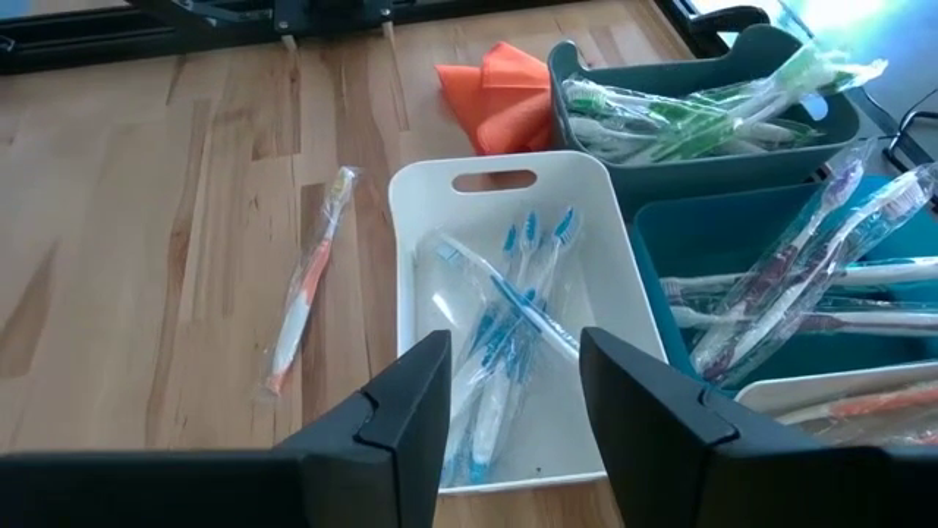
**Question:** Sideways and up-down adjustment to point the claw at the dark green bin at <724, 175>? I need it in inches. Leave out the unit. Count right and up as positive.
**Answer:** [+5.9, +0.0]

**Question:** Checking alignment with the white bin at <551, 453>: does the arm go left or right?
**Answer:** right

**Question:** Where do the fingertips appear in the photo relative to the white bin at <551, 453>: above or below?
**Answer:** above

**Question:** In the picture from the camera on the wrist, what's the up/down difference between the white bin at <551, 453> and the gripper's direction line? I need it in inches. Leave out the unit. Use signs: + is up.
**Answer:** -5.7

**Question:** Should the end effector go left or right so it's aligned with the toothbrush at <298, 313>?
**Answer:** left

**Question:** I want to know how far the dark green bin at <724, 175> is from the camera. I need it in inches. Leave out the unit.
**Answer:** 12.2

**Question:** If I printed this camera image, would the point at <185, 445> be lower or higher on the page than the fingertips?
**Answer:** lower

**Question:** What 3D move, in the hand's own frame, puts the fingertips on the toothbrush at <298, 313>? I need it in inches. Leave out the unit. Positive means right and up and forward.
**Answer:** [-5.4, -3.7, +8.0]

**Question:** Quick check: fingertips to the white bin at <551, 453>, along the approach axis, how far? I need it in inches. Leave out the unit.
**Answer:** 4.8

